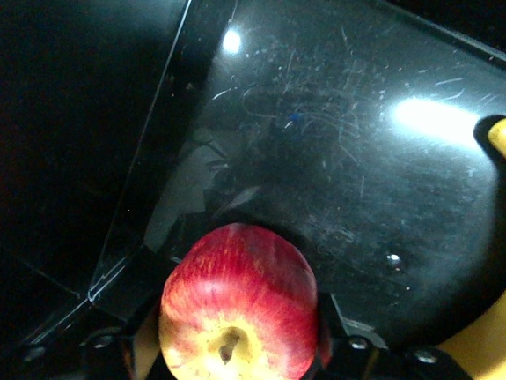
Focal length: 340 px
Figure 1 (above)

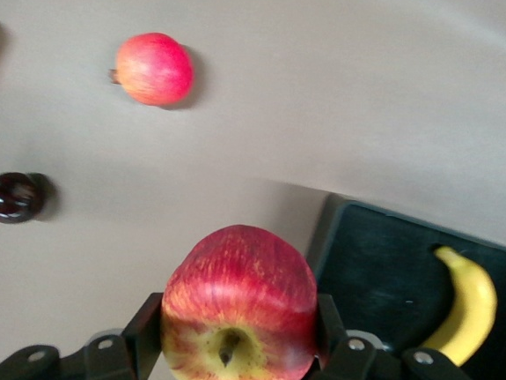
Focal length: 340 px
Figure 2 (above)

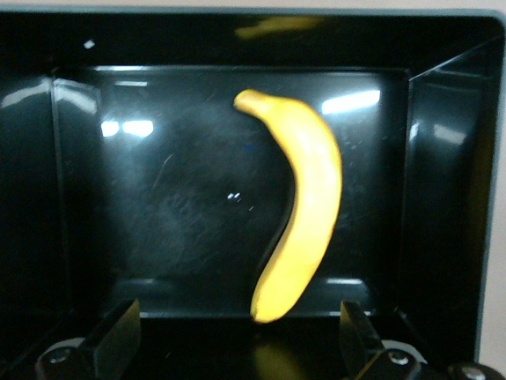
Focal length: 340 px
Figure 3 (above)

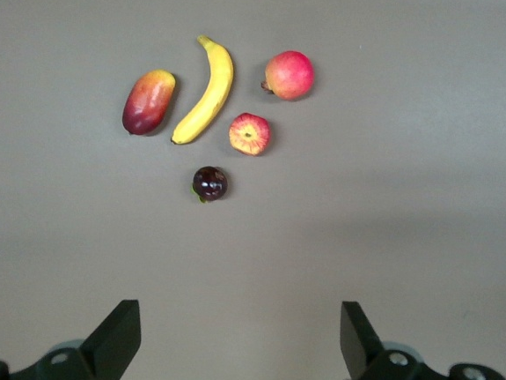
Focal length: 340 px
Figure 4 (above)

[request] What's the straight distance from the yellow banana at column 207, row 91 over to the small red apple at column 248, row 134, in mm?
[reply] ~106 millimetres
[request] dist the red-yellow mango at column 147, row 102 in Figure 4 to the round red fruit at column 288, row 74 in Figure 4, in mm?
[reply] ~235 millimetres
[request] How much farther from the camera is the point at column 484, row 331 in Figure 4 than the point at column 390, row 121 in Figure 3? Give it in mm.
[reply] 341 millimetres
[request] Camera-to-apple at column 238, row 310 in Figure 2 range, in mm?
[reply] ~126 millimetres
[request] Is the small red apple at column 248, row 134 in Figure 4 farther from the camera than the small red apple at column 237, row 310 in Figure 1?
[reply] Yes
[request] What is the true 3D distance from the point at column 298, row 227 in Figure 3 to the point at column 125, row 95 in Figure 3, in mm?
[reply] ~177 millimetres
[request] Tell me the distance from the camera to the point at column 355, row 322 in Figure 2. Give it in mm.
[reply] ~448 millimetres
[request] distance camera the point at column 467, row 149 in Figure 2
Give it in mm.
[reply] ~409 millimetres
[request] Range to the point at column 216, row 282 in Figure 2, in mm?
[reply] ~129 millimetres
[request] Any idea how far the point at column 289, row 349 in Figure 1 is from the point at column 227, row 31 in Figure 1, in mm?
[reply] ~143 millimetres
